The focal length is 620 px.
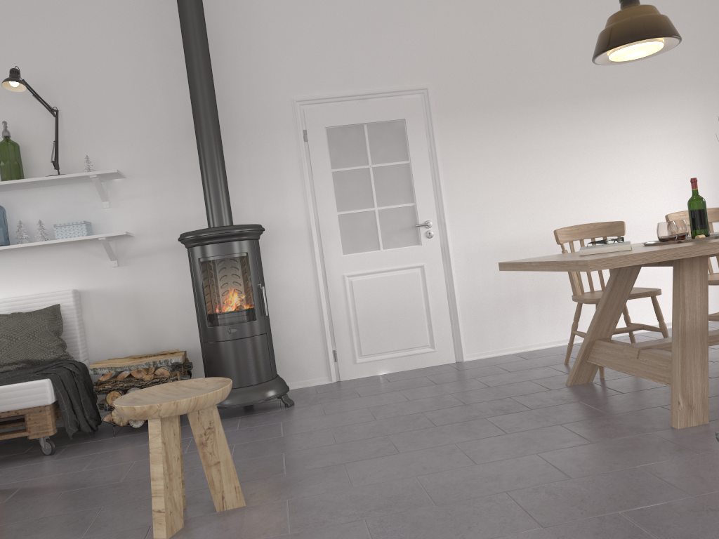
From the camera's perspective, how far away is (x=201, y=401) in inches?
86.1

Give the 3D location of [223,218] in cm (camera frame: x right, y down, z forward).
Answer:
(-87, -33, 399)

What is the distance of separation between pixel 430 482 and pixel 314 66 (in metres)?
3.20

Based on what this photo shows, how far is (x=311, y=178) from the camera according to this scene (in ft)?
14.9

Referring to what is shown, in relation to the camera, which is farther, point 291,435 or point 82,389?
point 82,389

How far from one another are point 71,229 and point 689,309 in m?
3.64

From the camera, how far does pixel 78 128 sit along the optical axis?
14.1 ft

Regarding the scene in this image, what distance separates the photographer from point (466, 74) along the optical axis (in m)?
4.68

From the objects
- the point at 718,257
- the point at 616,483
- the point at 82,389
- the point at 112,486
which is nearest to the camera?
the point at 616,483

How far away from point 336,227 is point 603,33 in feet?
7.19

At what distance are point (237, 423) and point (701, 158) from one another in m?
4.09

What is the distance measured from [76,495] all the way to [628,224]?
4.19 metres

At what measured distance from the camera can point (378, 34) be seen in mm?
4583

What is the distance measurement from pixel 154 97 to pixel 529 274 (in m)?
3.03

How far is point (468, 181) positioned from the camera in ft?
15.4

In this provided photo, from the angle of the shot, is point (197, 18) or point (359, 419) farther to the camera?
point (197, 18)

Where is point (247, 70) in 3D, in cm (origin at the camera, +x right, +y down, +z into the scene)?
(-80, -142, 445)

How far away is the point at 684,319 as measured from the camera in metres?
2.75

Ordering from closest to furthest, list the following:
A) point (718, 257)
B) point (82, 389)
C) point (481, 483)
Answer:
point (481, 483) < point (82, 389) < point (718, 257)

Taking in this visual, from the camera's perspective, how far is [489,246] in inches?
185

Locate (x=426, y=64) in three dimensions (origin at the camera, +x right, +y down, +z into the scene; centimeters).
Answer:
(50, -152, 463)

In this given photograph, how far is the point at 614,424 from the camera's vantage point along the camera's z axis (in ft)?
9.04

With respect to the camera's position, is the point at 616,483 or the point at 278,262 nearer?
the point at 616,483
